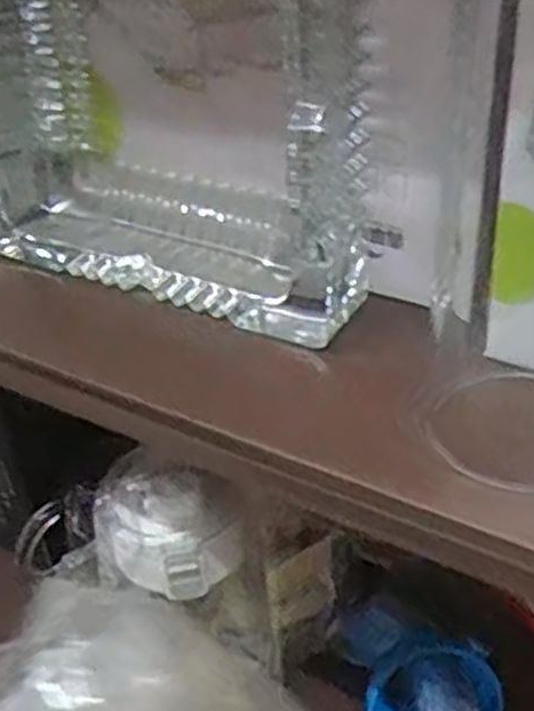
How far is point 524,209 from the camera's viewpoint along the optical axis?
0.256 meters

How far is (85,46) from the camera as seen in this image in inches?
14.29

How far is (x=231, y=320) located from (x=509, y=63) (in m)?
0.149

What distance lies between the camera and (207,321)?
33.7cm

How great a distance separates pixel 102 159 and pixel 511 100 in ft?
0.673

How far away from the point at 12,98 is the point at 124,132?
0.050 metres

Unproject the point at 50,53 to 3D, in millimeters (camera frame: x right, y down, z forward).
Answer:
(-96, -134, 365)

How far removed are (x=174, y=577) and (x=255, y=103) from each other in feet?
0.680

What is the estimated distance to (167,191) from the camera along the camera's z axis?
367 mm

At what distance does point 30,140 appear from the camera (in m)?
0.376

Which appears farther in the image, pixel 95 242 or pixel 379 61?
pixel 95 242

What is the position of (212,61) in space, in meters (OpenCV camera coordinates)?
(-0.023, -0.121, 0.338)

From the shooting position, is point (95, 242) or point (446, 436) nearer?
point (446, 436)

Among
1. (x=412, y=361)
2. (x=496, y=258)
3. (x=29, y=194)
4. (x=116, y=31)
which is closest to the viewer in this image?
(x=496, y=258)

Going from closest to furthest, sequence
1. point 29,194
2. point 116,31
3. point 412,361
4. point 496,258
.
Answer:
point 496,258 → point 412,361 → point 116,31 → point 29,194

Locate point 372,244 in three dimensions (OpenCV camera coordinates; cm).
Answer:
(4.0, -4.3, 31.5)

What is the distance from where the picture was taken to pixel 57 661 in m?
0.279

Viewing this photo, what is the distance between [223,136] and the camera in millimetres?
349

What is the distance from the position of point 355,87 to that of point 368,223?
0.054m

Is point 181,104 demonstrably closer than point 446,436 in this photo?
No

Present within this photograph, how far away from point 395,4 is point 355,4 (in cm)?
1.9

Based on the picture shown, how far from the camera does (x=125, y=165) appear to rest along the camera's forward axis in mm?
375

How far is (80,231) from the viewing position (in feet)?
1.259
